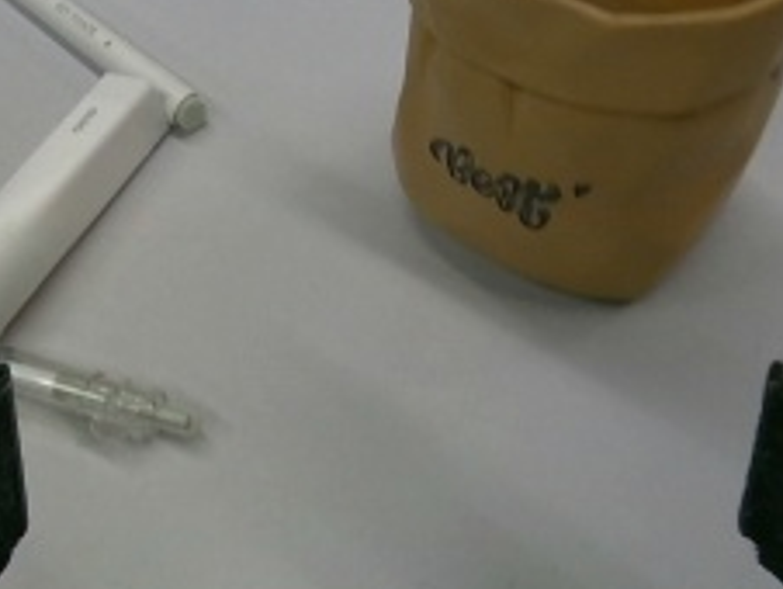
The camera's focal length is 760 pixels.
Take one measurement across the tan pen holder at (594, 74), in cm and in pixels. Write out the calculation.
Physical span ≈ 7.6 cm
Edge pixels: (400, 110), (770, 110)
Apparent span = 770 - 400 = 370 px
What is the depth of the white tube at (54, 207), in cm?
20.3
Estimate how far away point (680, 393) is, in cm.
16.5
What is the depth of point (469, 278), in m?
0.19
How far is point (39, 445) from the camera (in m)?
0.18
